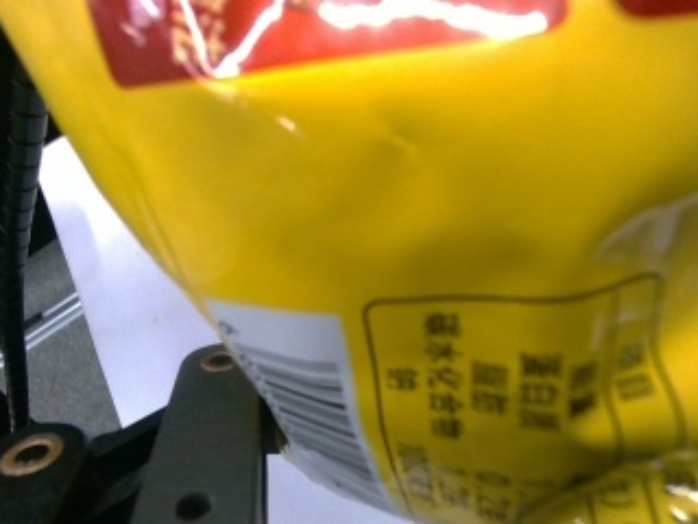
Input: Less than 7in between the lens and point (62, 199)? (yes/no)
Output: no
Input: Less than 4in between the lens and point (107, 313)? (yes/no)
Output: no
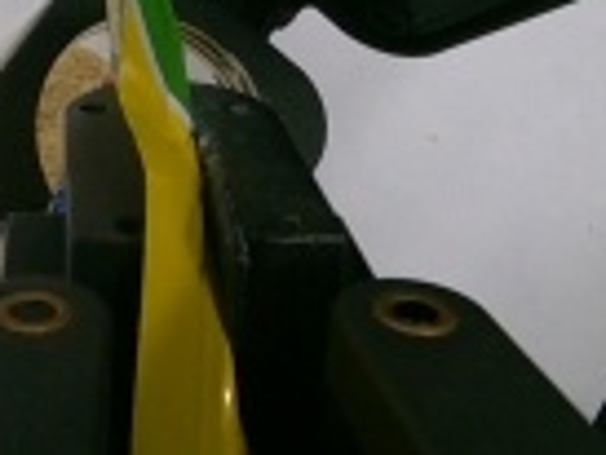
Input: Less than 9in between the lens and point (210, 200)? (yes/no)
Output: yes
Input: Less than 1.4in between the lens and point (95, 333)? (yes/no)
Output: no
